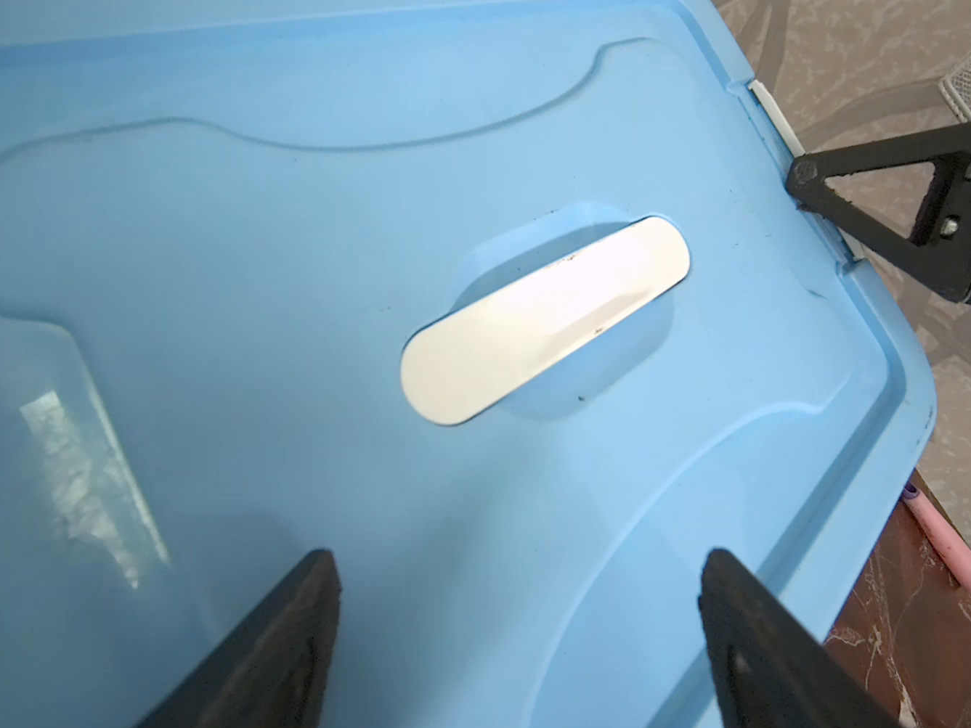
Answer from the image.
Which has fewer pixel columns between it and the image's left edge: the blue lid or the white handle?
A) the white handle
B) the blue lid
B)
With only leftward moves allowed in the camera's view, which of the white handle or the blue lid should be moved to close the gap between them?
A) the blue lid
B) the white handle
B)
